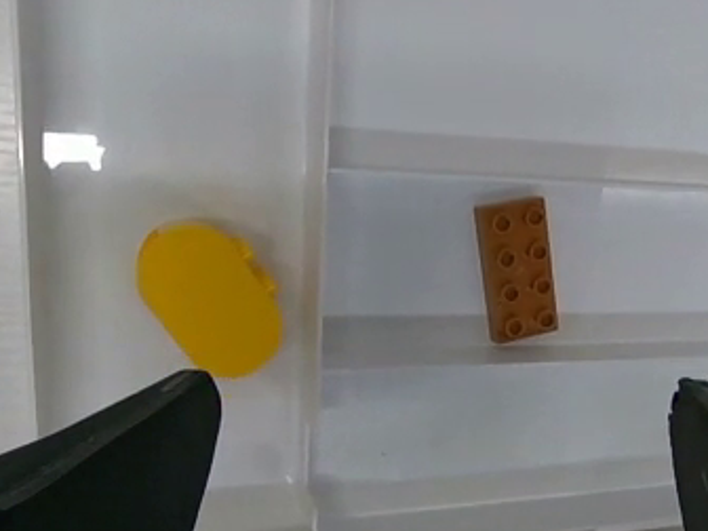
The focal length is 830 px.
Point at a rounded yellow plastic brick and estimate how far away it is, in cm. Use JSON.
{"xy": [203, 283], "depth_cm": 30.8}
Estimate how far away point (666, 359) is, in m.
0.428
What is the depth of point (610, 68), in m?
0.386
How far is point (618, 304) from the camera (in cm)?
41.1
